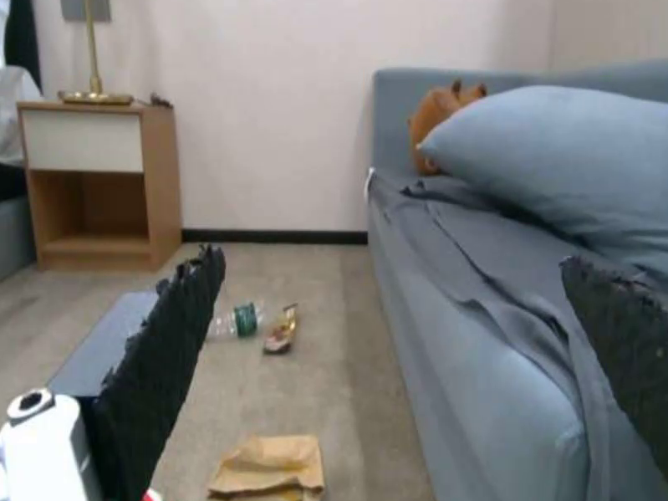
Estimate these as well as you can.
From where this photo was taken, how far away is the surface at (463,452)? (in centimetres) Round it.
Looks like 53 cm.
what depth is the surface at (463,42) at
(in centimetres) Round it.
Somewhere near 171 cm.
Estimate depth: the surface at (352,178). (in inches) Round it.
71 in or so.
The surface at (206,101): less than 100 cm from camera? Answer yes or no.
no
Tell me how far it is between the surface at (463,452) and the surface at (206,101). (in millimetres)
About 1552 mm, straight-line.
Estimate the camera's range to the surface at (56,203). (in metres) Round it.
1.55 m or so.
